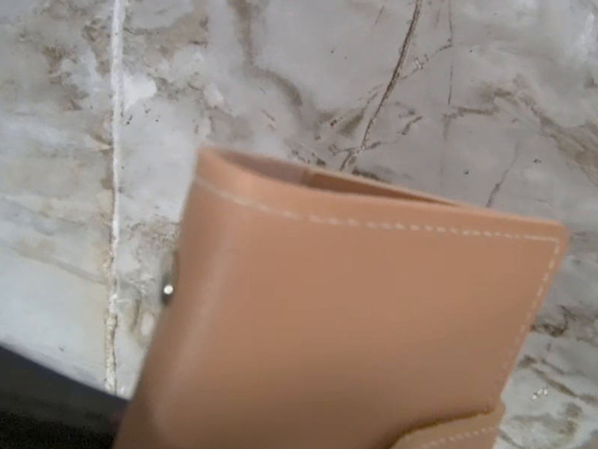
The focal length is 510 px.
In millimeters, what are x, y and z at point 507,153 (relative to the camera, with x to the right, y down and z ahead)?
(87, -28, 198)

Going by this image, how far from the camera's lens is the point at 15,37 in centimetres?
28.0

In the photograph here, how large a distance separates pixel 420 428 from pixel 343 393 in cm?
2.3

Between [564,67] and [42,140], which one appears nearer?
[564,67]

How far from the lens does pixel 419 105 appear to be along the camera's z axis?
0.213 meters

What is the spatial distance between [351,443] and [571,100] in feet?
0.561

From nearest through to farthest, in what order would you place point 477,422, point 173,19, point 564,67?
point 477,422
point 564,67
point 173,19

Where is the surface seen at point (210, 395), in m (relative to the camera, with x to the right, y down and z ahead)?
(-0.011, 0.021, 0.071)

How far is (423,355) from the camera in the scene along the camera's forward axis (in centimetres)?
8.7

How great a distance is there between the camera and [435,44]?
0.216 metres

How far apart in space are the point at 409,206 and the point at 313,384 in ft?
0.095

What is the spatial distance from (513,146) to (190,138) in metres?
0.143

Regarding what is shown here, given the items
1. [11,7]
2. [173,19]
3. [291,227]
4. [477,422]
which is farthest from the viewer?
[11,7]

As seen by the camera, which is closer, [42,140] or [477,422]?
[477,422]

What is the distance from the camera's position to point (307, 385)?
0.077 meters

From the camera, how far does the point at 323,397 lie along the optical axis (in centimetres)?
8.0

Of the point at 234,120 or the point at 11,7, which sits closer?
the point at 234,120

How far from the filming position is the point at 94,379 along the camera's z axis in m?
0.233

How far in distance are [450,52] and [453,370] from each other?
15.9 centimetres

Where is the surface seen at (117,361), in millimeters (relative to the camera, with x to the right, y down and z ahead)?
(-73, 54, 232)

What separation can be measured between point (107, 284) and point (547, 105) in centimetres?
20.2

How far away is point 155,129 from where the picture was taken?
0.812ft

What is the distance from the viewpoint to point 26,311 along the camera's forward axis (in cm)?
24.9
